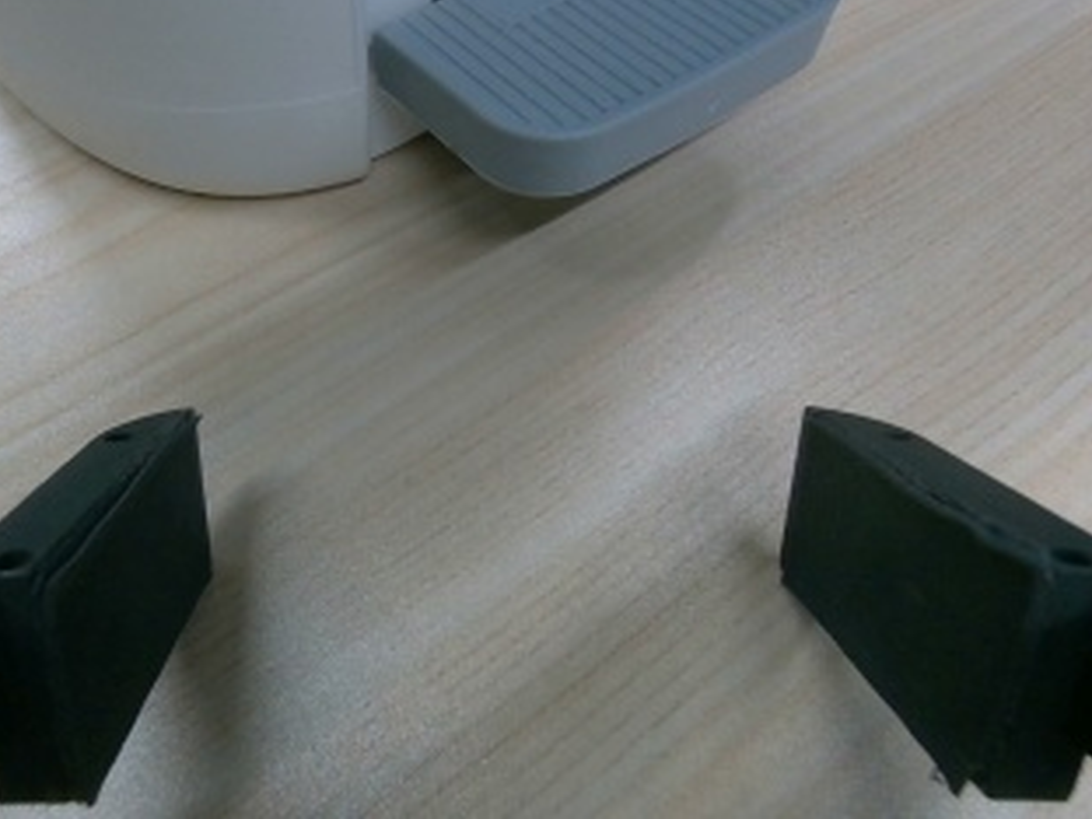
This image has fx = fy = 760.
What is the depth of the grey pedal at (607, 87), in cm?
11.1
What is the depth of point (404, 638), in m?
0.10
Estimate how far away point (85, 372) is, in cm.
12.1
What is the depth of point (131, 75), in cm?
11.5
